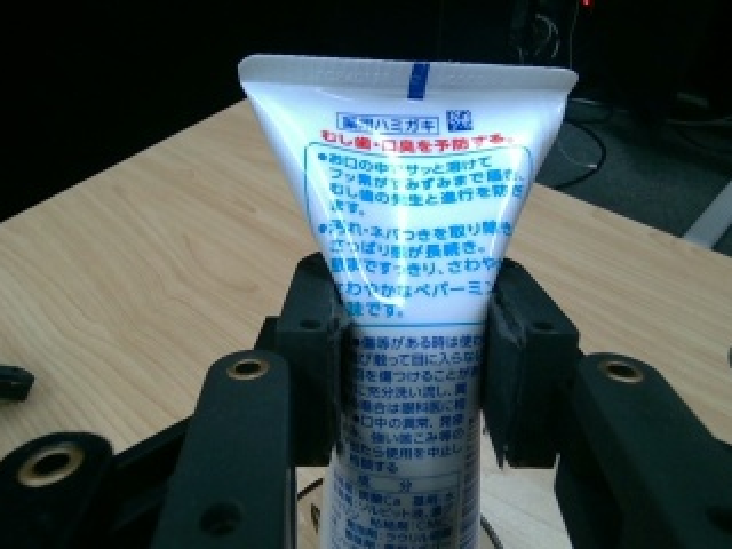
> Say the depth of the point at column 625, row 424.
60 mm
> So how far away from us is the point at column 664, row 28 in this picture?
1309 mm
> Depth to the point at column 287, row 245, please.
396 mm
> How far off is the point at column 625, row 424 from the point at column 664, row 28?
1609 mm
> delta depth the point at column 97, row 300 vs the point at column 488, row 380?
277 mm
